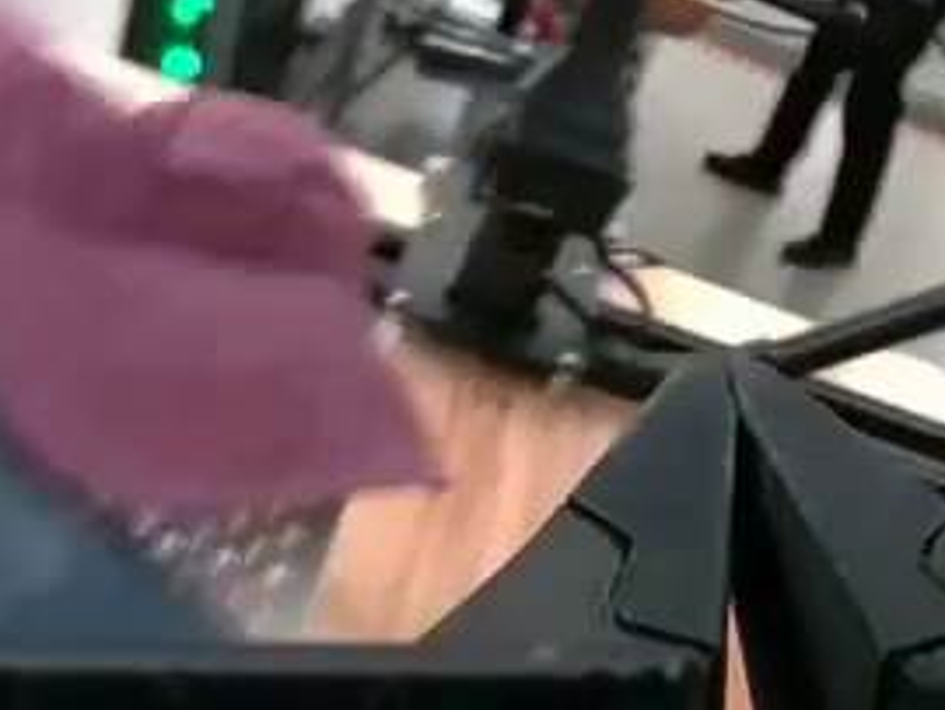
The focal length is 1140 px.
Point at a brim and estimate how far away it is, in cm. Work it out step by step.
Location: (183, 372)
Edge pixels: (136, 504), (195, 252)
Size in the image = sqrt((195 - 136)^2 + (504 - 252)^2) = 259 px
Actual size: about 7.1 cm
Depth = focal length * actual size / size in the image = 1140 * 7.1 / 259 = 31.3 cm
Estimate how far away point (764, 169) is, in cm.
312.0
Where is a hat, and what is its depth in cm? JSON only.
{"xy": [138, 239], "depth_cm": 30.9}
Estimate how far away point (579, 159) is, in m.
0.645
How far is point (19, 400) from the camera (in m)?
0.273
